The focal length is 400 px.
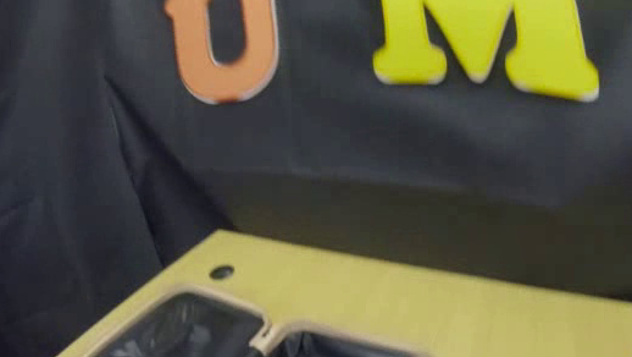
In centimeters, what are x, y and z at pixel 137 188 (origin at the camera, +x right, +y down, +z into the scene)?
(-40.6, 1.0, 86.2)

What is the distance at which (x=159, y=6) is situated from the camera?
0.712 metres

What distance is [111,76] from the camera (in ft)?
2.531

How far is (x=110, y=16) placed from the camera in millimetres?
724

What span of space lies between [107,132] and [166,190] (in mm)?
205

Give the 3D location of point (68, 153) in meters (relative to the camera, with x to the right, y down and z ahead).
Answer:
(-0.581, -0.103, 0.836)

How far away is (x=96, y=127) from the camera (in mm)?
812

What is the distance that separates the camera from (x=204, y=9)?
0.705 meters

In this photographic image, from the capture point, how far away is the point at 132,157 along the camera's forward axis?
32.81 inches

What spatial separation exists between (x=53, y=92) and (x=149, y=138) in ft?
0.974

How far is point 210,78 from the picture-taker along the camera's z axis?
74.4 cm

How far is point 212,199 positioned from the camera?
859mm

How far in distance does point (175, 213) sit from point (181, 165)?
133 mm

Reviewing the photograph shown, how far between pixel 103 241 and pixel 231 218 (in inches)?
14.27
